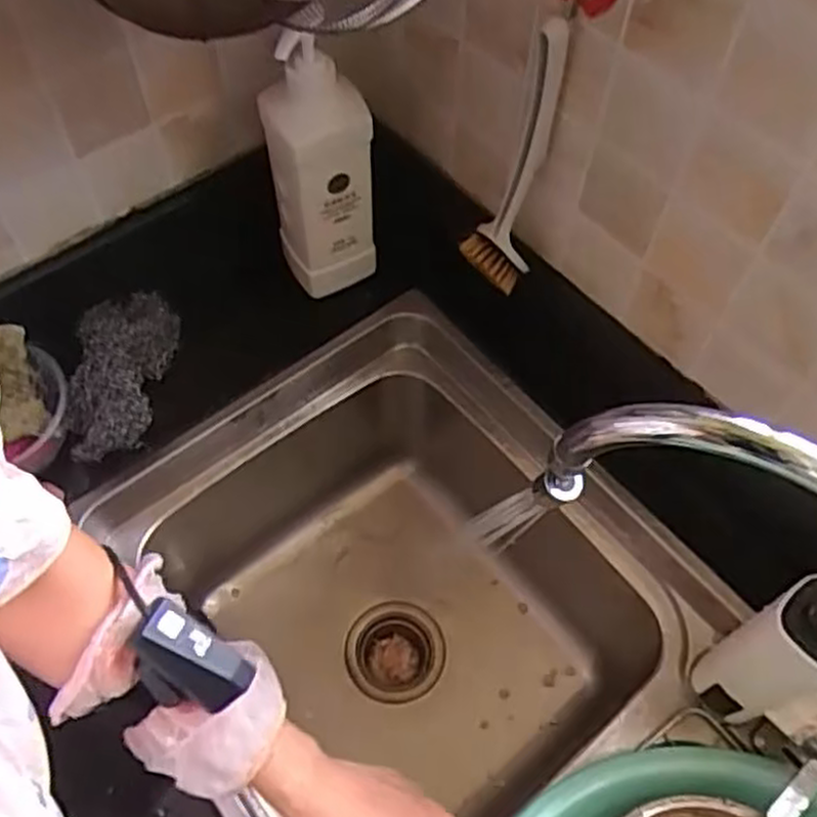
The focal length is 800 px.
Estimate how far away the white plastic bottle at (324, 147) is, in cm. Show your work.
Edges: (288, 29), (335, 293)
Physical size parallel to the image plane: about 23.8 cm
Size in pixels = sqrt((335 - 288)^2 + (293 - 29)^2) = 268 px
Depth = focal length * physical size / size in pixels = 800 * 23.8 / 268 = 71.0 cm
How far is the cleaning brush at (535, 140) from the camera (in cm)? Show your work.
Edges: (556, 15), (505, 295)
Physical size parallel to the image plane: about 22.5 cm
Size in pixels = sqrt((556 - 505)^2 + (295 - 15)^2) = 285 px
Depth = focal length * physical size / size in pixels = 800 * 22.5 / 285 = 63.2 cm
